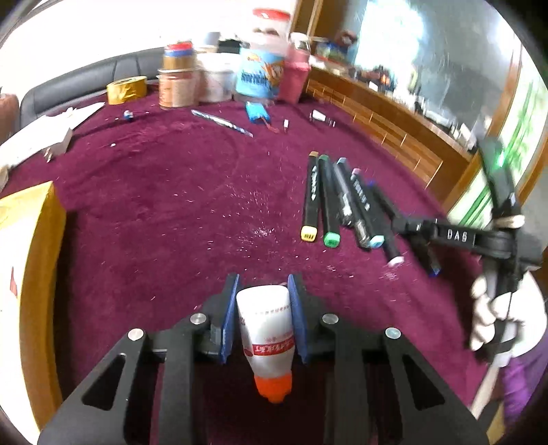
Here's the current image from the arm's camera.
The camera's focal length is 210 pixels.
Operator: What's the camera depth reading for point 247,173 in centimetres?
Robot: 22.9
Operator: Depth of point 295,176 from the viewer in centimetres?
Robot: 24.3
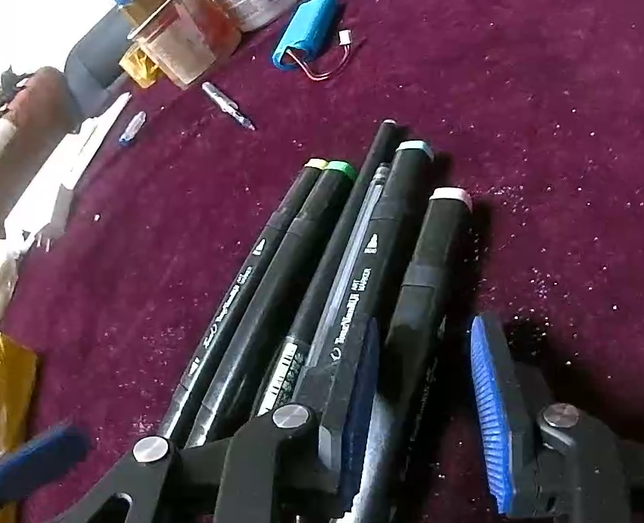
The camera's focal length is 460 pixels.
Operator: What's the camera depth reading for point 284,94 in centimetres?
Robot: 27.4
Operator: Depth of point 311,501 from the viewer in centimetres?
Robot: 7.4
